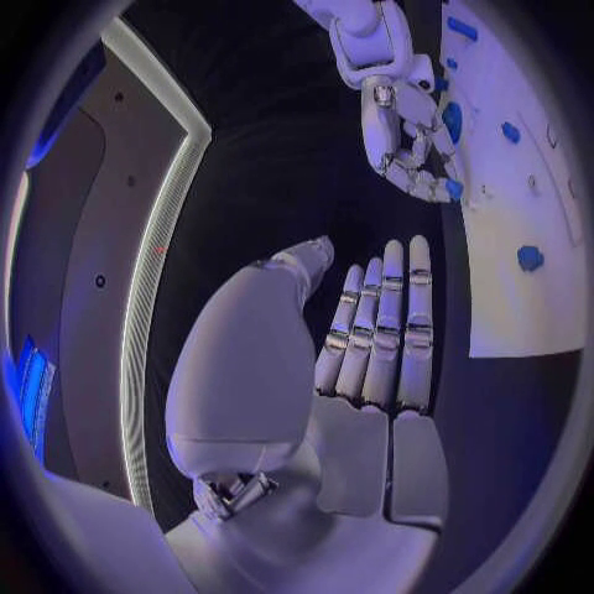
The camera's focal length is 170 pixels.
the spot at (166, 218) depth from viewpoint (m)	1.027
